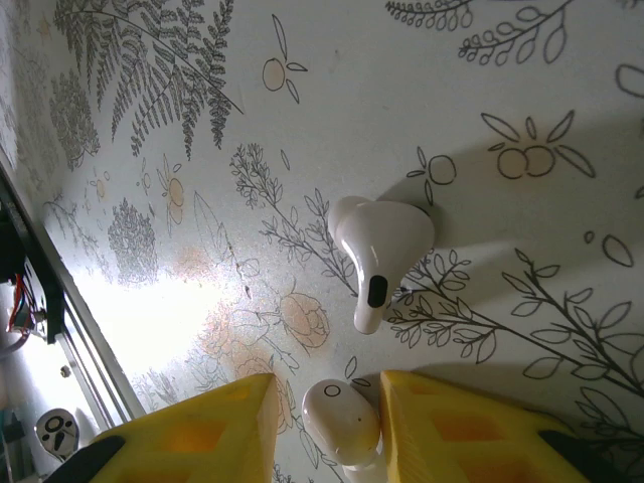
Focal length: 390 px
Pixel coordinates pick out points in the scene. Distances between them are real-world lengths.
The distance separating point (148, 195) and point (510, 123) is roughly 14.4 cm.
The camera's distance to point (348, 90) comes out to 8.5 cm.
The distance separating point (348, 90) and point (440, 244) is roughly 3.8 cm.
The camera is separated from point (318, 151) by 9.4 cm.
